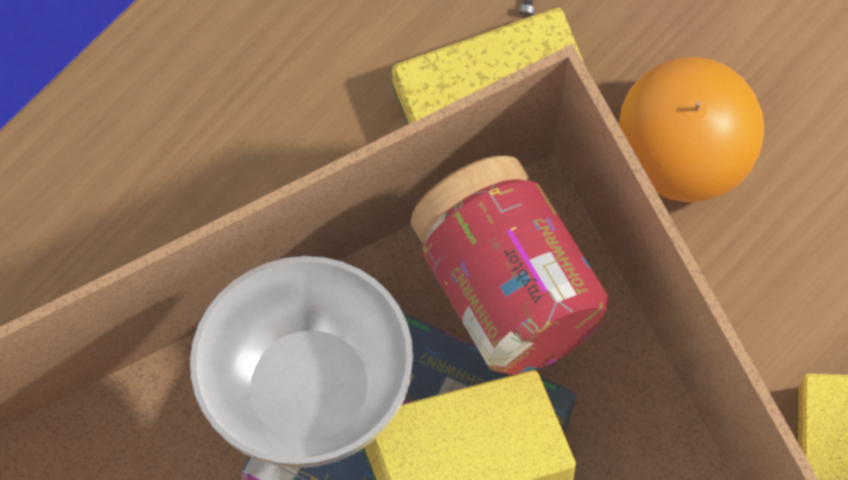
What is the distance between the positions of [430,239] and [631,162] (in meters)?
0.112

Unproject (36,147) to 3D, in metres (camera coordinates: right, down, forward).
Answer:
(-0.217, -0.052, 1.833)

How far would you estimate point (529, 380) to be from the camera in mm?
1687

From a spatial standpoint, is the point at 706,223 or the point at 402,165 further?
the point at 706,223

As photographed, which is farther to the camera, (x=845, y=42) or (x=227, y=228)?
(x=845, y=42)

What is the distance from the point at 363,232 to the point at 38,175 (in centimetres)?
19.0

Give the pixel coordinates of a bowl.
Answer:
(301, 361)

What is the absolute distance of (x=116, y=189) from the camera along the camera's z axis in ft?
5.995

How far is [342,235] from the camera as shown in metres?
1.770

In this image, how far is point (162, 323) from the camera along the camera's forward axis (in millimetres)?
1753

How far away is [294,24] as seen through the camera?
1.854m

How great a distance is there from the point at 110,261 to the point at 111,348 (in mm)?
82

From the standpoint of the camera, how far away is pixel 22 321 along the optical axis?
1.631m

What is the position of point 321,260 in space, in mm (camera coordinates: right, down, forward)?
(-52, 10, 1670)

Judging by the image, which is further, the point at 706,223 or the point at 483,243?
the point at 706,223

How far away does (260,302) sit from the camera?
1686mm

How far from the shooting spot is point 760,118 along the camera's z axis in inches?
70.33
